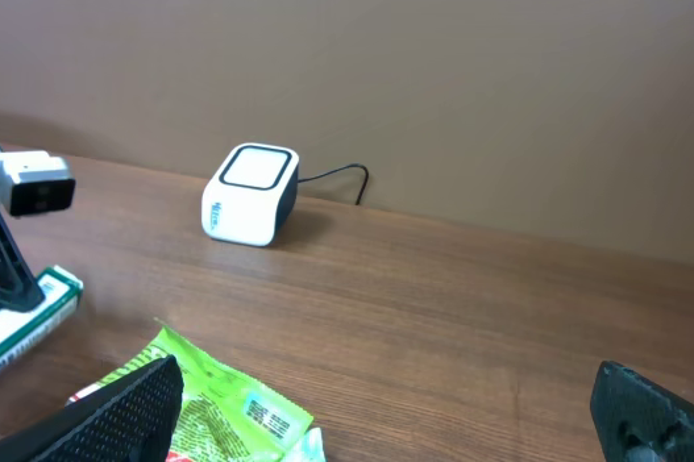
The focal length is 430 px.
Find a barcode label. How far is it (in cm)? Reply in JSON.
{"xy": [269, 420], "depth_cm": 26.3}
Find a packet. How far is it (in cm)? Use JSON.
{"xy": [242, 424], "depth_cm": 25.8}
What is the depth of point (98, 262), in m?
0.435
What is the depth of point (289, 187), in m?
0.518
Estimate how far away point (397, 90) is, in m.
0.569
